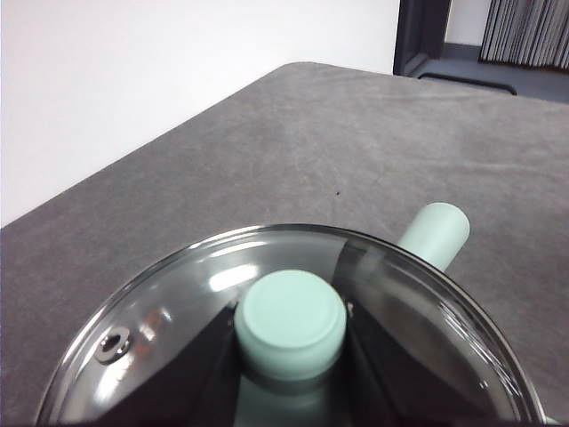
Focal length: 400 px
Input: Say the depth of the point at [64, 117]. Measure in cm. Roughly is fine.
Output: 46 centimetres
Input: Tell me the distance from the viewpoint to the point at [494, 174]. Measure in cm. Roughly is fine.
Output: 48 centimetres
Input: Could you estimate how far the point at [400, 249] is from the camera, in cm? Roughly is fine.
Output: 18 centimetres
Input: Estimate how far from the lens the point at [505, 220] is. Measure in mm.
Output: 414 millimetres
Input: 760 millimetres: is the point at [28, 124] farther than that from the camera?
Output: nope
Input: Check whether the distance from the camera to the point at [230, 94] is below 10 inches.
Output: nope
